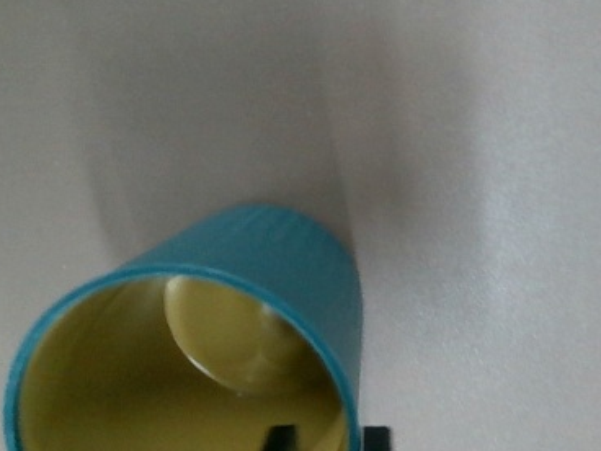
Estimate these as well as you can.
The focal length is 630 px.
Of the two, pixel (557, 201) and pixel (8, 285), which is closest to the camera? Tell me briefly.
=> Pixel (557, 201), it seems.
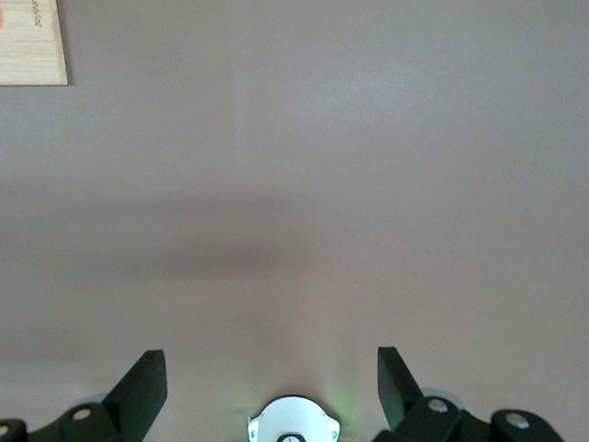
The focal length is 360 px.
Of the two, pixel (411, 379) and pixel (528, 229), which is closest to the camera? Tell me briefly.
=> Pixel (411, 379), it seems.
